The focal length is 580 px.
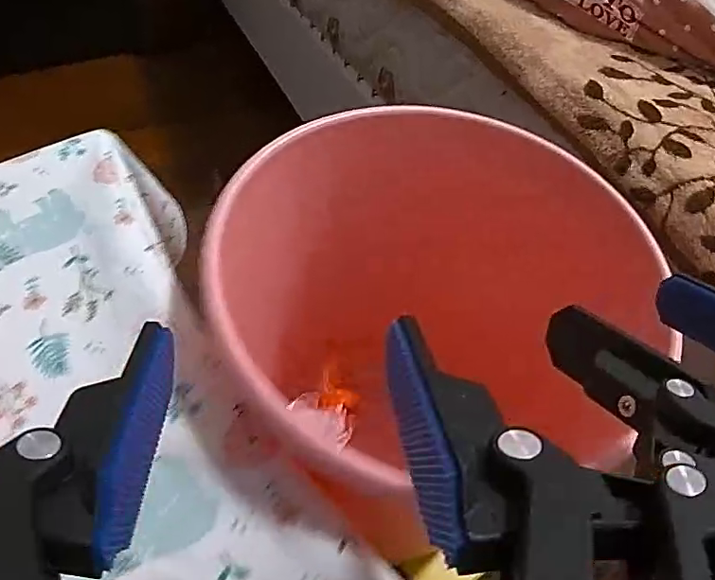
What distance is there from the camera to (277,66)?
1.008 metres

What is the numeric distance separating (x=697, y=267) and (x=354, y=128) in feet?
0.848

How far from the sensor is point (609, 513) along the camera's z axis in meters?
0.075

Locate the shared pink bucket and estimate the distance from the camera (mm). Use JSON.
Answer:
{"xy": [428, 223], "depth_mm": 363}

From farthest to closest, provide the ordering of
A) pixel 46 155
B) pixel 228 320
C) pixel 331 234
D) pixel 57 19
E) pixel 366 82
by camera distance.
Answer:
pixel 57 19, pixel 366 82, pixel 331 234, pixel 46 155, pixel 228 320

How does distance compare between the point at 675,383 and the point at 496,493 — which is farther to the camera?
the point at 675,383

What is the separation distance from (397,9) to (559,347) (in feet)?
1.899

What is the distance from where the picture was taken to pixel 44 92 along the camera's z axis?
1.082 m

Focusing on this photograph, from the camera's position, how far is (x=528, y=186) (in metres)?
0.328

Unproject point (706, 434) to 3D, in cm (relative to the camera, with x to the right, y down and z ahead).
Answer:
(6.5, 3.0, 9.3)

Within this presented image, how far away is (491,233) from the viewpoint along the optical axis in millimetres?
357

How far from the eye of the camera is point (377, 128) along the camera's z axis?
1.029ft

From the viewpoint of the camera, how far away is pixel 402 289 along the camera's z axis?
1.315 ft

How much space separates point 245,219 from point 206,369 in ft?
0.241

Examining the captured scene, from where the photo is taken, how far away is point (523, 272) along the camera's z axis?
0.356 meters

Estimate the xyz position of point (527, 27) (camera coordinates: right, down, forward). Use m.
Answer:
(0.162, -0.231, 0.479)

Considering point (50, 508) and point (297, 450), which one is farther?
point (297, 450)

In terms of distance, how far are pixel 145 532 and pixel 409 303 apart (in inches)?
10.12
